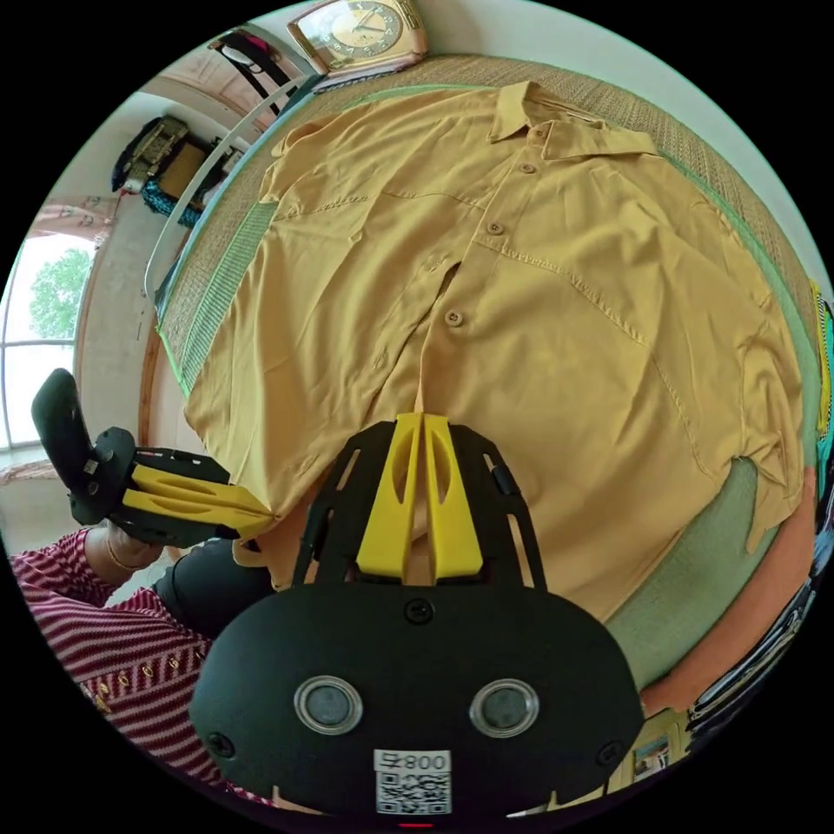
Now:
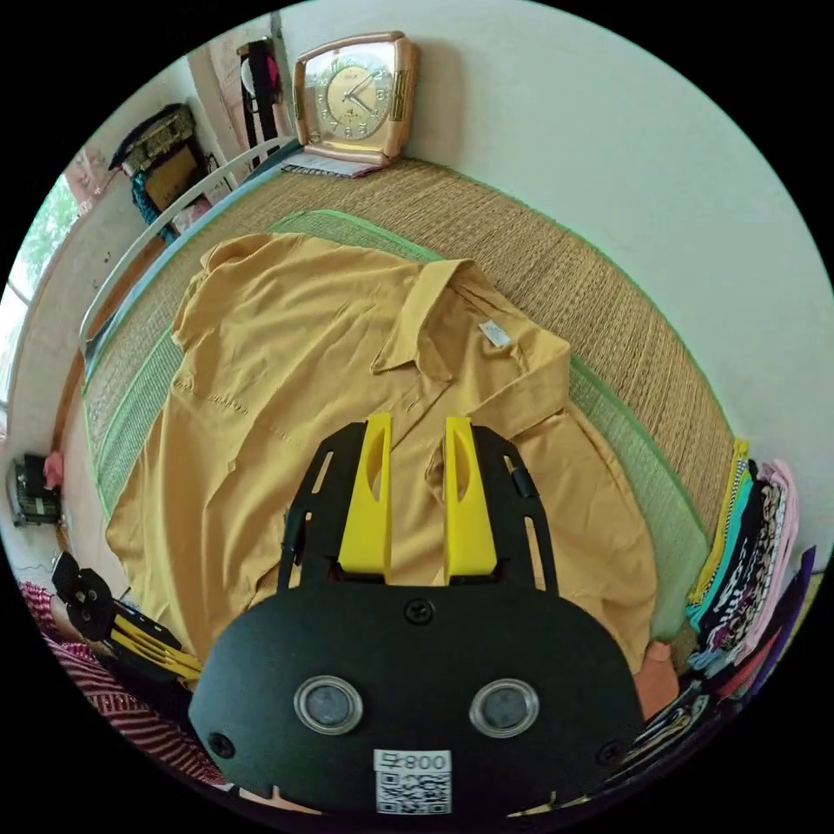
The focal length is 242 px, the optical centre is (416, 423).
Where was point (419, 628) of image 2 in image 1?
on the gripper
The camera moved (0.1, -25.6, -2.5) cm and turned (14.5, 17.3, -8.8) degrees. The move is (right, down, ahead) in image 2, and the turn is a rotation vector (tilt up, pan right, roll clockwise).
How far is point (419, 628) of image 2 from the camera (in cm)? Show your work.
In image 1: it moves with the camera, so can't triangulate
Depth by eye ≈ 4.1 cm
